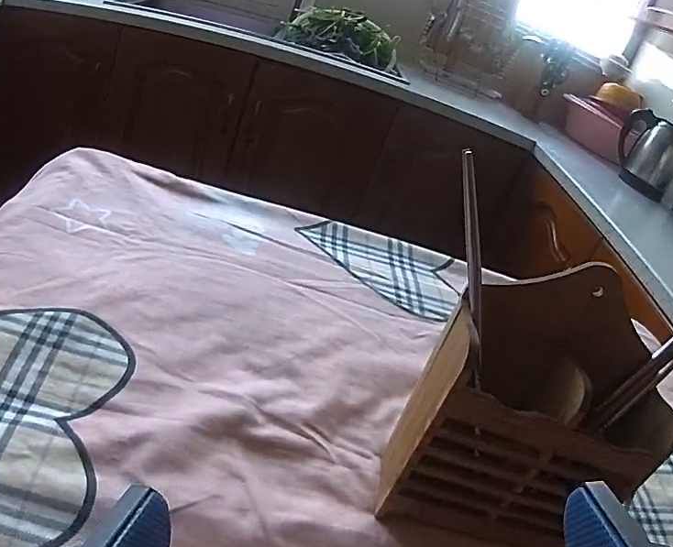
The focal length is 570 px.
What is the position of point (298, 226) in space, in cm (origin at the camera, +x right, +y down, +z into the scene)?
(-4.2, -5.1, 61.7)

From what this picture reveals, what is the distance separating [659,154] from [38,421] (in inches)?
62.12

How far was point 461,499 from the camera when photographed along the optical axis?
311 mm

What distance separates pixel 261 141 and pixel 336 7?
62.2 centimetres

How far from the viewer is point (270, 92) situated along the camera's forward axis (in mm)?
1311

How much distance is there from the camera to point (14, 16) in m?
1.153

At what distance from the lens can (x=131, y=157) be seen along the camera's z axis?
54.49 inches

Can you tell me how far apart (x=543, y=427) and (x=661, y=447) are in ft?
0.267

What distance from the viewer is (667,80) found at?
1.662 m

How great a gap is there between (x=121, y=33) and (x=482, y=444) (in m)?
1.288

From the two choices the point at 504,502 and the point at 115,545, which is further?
the point at 504,502

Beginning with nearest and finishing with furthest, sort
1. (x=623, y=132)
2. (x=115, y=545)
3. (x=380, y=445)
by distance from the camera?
(x=115, y=545) → (x=380, y=445) → (x=623, y=132)

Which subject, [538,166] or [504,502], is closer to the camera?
[504,502]

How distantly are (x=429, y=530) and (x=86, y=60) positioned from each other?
4.360 feet

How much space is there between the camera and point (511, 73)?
1.650 meters

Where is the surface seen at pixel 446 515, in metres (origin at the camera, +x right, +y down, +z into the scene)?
(0.067, 0.148, 0.321)

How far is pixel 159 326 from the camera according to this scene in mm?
406

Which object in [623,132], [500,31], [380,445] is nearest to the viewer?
[380,445]

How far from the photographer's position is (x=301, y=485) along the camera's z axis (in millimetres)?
331

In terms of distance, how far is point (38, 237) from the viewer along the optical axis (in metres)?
0.444

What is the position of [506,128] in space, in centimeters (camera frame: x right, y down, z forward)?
(42.1, -37.2, 135.2)

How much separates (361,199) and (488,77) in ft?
2.021

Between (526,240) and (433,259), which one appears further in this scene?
(526,240)
